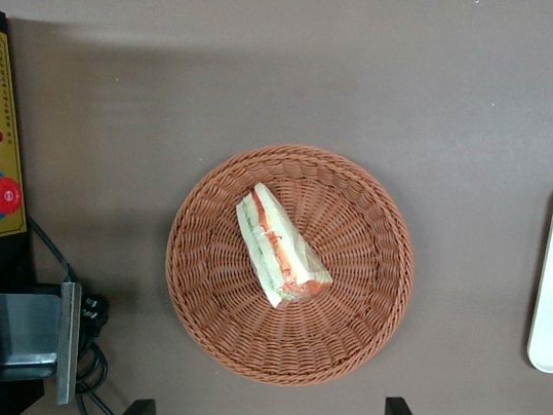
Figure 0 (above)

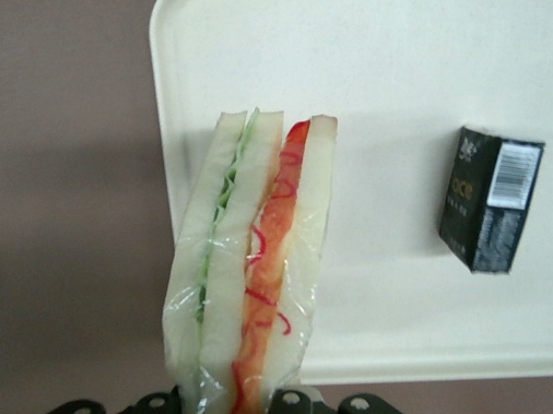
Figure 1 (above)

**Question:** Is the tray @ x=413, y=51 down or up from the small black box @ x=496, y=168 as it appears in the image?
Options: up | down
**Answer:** up

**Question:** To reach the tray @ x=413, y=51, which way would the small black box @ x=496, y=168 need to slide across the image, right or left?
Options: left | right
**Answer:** left

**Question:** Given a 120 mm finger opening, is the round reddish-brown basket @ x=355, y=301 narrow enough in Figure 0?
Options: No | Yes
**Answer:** No

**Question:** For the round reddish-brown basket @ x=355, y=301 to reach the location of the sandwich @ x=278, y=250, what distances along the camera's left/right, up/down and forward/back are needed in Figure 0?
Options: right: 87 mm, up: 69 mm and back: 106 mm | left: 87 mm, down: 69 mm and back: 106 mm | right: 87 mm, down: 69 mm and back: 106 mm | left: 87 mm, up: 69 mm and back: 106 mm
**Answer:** left: 87 mm, up: 69 mm and back: 106 mm

